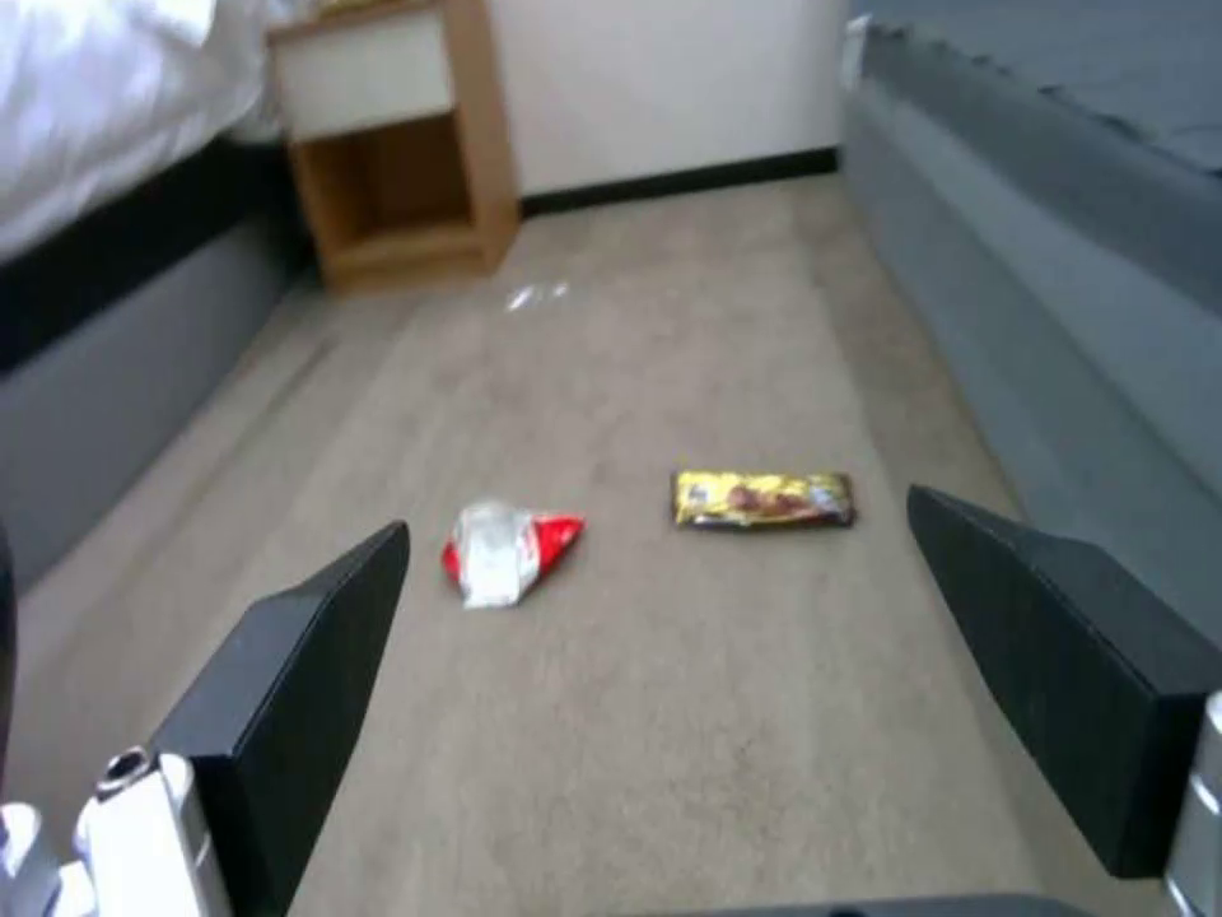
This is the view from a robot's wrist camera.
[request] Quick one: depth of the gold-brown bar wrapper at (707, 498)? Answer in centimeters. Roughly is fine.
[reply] About 72 centimeters.
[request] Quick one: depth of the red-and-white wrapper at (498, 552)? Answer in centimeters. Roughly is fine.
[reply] About 69 centimeters.
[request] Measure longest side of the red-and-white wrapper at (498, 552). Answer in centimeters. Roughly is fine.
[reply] 12 centimeters, roughly.
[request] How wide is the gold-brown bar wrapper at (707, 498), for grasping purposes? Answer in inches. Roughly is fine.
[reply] Looks like 2 inches.
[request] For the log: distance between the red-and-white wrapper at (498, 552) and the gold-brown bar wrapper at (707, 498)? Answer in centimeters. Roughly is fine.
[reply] Approximately 24 centimeters.
